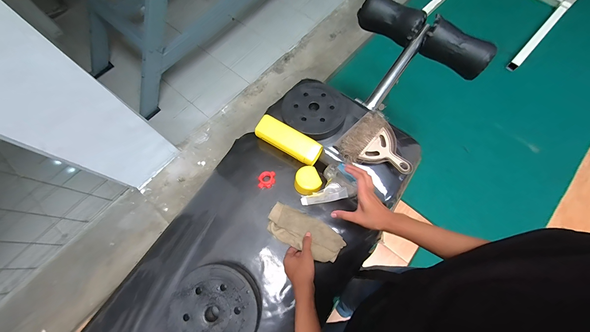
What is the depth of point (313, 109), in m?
0.703
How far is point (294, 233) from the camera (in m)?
0.538
